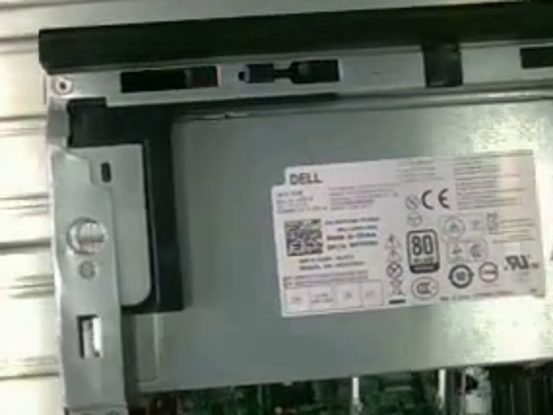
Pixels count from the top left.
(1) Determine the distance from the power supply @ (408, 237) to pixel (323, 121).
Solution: approximately 4.1cm
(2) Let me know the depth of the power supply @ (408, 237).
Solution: approximately 22.6cm
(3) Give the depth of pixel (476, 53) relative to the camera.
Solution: approximately 22.2cm
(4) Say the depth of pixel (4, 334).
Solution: approximately 36.0cm
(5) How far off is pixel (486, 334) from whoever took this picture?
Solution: approximately 22.8cm
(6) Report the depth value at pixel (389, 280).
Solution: approximately 22.5cm
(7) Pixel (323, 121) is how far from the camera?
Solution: approximately 22.4cm
